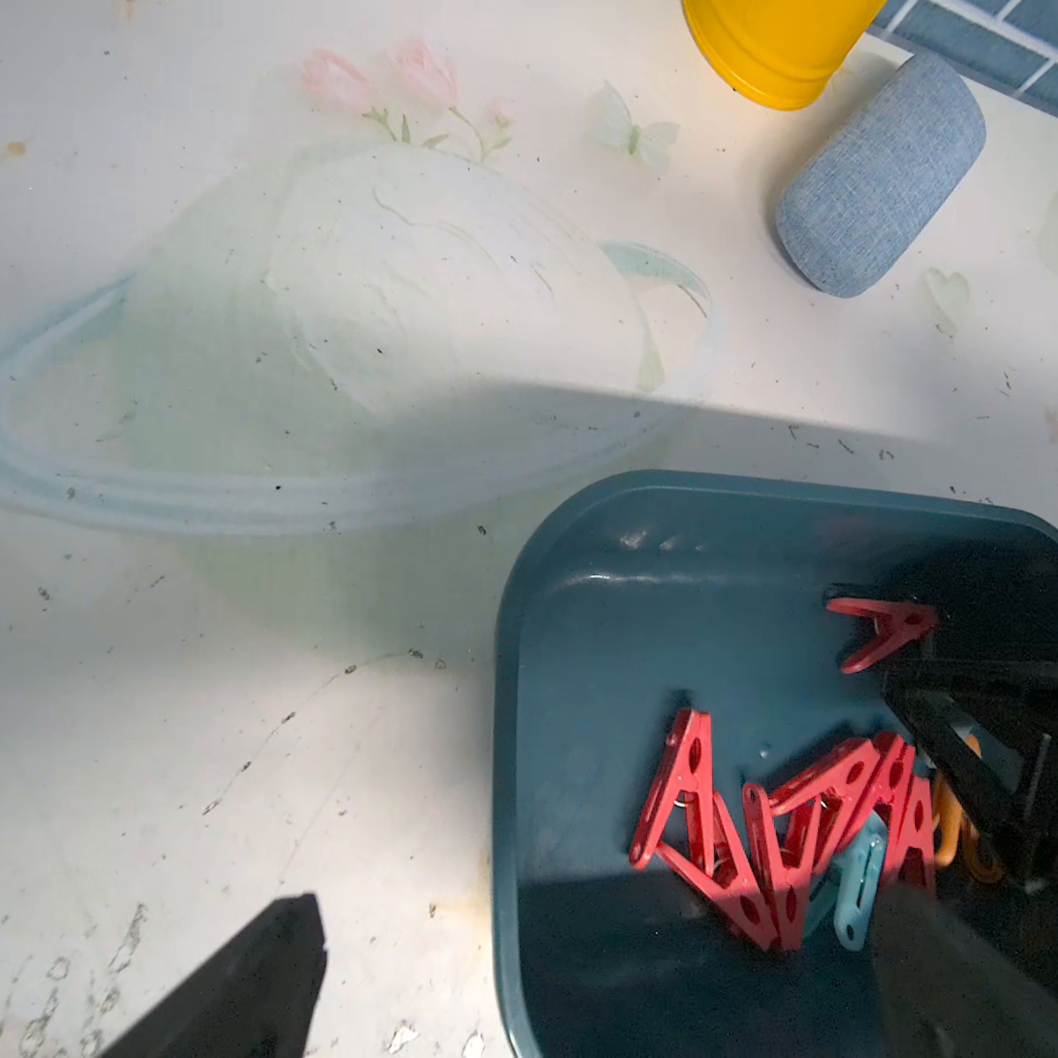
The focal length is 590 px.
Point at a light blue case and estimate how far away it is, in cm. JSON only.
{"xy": [876, 182], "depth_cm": 27.4}
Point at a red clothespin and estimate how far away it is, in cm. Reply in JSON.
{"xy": [906, 622], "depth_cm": 26.5}
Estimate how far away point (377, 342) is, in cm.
21.9
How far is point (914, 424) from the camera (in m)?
0.308
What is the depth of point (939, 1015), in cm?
7.4
